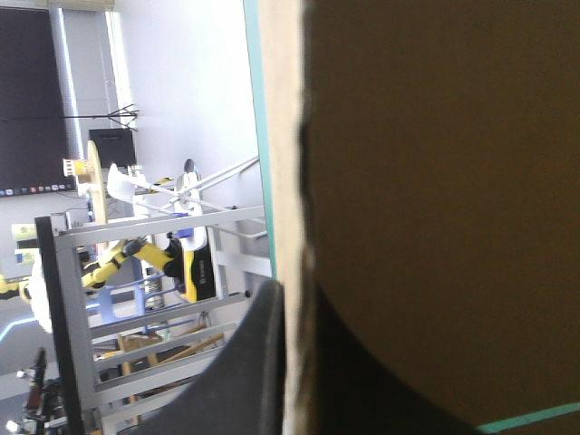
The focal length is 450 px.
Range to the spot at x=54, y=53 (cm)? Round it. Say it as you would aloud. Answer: Four hundred thirteen centimetres.
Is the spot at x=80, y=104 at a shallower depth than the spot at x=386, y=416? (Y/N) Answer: N.
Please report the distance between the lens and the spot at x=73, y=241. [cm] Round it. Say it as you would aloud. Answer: One hundred ten centimetres.
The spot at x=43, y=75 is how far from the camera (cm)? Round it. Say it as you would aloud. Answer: Four hundred six centimetres.
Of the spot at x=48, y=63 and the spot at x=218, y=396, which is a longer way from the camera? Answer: The spot at x=48, y=63.
